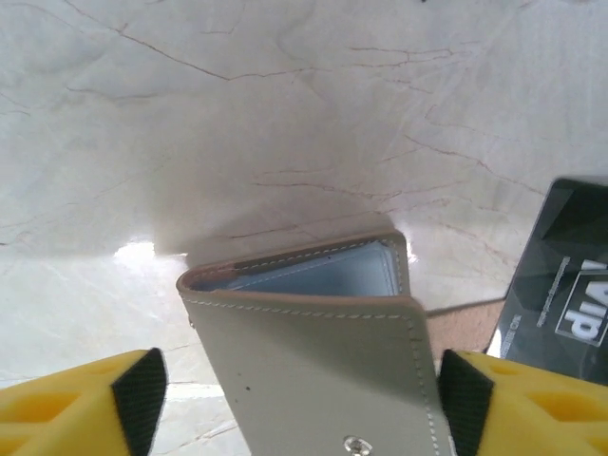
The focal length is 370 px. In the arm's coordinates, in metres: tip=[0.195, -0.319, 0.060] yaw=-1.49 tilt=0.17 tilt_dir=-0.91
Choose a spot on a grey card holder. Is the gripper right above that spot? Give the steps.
Grey card holder: at (313, 334)
Spot straight below the gripper: (300, 364)
Offset right in the picture: about 0.002 m
Offset up in the picture: about 0.011 m
Picture right, in the arm's axes = (cos(yaw), sin(yaw)) = (cos(-1.49), sin(-1.49)) = (0.081, -0.997)
Picture up, in the arm's axes = (-sin(yaw), cos(yaw)) = (0.997, 0.081)
Move = offset right * picture right + offset up * picture up = 0.002 * (0.081, -0.997) + 0.011 * (0.997, 0.081) = (0.011, -0.001) m
Target = tip + move = (0.195, -0.319) + (0.011, -0.001) = (0.206, -0.320) m
Distance to move = sqrt(0.011^2 + (-0.001)^2) = 0.011 m
Lined up (within 0.02 m)? 0.011 < 0.02, so yes
